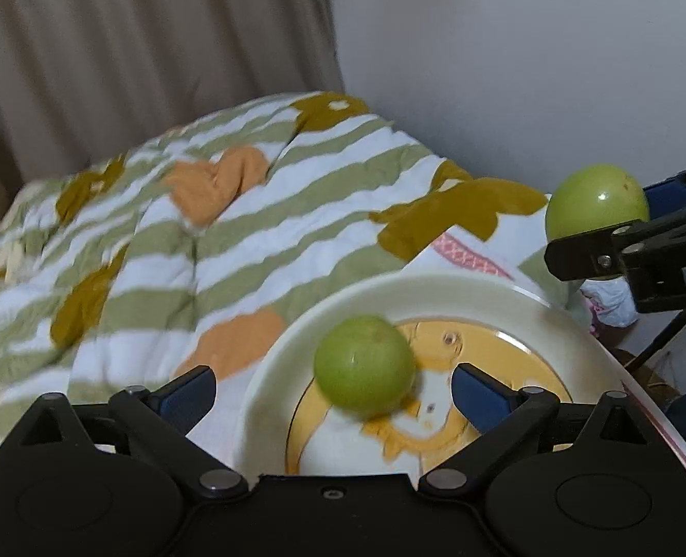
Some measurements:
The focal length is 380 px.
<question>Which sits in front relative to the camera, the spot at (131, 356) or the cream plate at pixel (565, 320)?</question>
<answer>the cream plate at pixel (565, 320)</answer>
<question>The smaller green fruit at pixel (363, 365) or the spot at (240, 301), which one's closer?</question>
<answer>the smaller green fruit at pixel (363, 365)</answer>
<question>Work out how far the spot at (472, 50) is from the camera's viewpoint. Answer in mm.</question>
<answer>657mm</answer>
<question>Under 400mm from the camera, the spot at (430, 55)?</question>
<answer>no</answer>
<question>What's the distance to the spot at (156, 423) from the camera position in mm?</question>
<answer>79mm</answer>
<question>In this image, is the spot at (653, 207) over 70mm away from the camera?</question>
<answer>yes</answer>
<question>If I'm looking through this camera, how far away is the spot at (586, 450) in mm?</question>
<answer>63mm</answer>
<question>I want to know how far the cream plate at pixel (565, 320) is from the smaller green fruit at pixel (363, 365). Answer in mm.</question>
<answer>122mm</answer>
